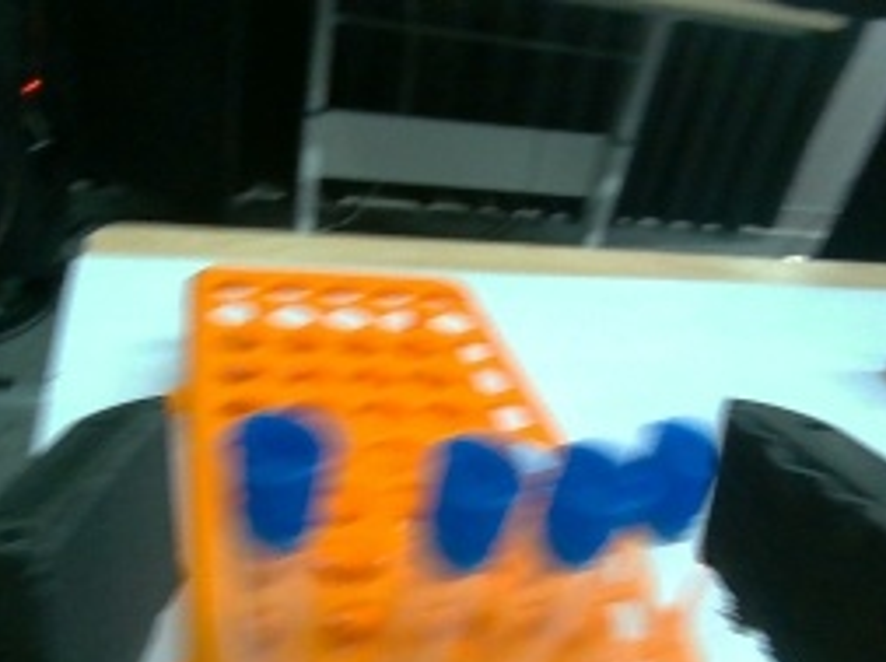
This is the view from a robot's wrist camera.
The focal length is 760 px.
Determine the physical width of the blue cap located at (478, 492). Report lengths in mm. 11 mm.
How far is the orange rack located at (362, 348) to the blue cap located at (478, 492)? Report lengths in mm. 181 mm.
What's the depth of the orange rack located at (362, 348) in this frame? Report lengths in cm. 29.4 cm.
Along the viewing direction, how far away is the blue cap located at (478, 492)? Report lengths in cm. 11.9 cm.
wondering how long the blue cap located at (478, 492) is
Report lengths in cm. 2.2 cm.
